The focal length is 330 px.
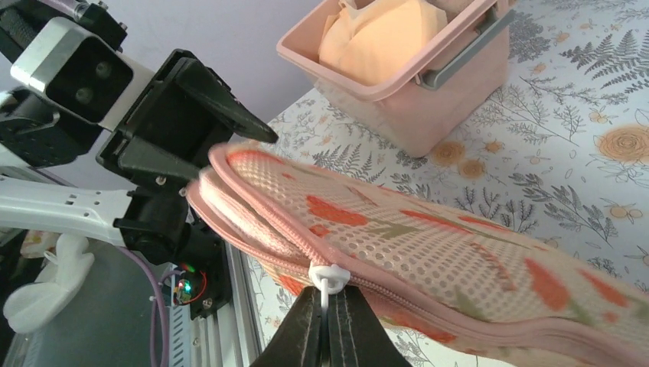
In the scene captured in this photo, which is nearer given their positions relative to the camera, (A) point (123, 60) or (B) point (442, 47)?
(A) point (123, 60)

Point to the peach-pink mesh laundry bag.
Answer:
(459, 260)

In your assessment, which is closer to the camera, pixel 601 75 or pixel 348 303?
pixel 348 303

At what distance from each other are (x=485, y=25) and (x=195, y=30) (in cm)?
50.1

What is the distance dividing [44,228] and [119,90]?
328 mm

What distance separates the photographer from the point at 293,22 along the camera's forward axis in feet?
2.124

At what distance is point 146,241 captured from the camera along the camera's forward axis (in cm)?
41.7

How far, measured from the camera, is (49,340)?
636mm

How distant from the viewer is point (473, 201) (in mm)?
364

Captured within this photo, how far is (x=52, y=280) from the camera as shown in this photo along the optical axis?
688 millimetres

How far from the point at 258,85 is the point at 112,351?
0.551m

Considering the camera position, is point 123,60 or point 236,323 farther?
point 236,323

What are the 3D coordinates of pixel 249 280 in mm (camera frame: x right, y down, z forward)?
(-110, 136, 471)

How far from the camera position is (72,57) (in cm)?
16.9

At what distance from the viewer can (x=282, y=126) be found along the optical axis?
0.658 m

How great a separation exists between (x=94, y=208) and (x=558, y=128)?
1.830ft

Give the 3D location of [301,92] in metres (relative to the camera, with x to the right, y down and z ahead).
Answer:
(-0.054, -0.212, 0.743)

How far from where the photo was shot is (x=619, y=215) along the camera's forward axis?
28.7cm
